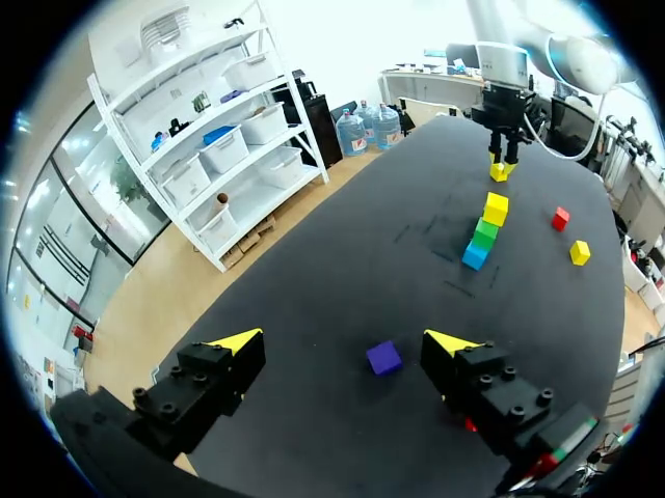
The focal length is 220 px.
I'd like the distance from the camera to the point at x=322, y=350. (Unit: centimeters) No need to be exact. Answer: 26
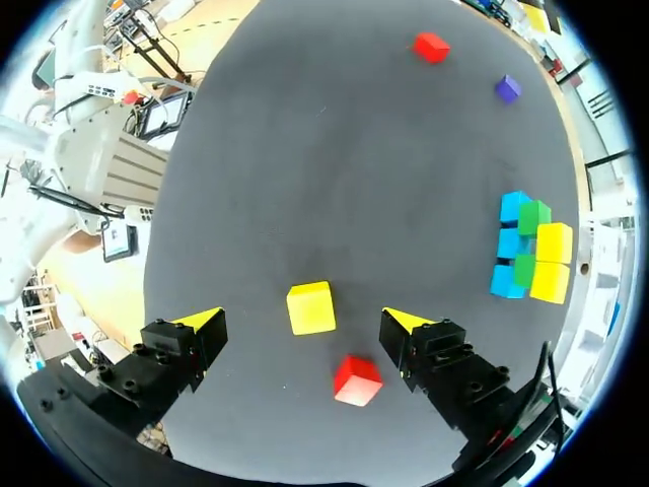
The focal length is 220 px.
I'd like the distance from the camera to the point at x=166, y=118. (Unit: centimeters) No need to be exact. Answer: 60
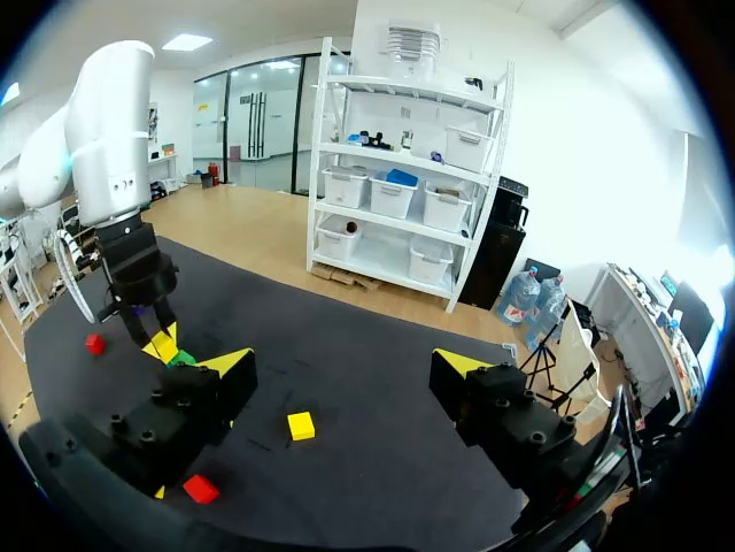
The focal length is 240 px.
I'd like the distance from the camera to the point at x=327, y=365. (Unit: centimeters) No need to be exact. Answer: 39
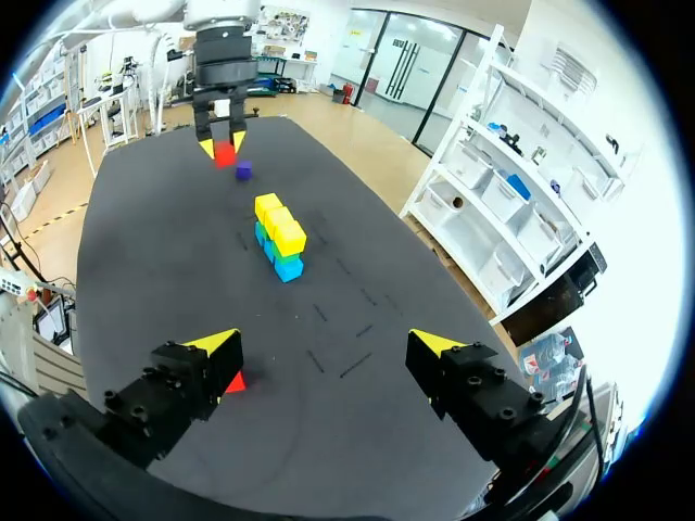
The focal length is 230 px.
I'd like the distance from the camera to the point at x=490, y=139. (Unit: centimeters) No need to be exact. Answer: 104
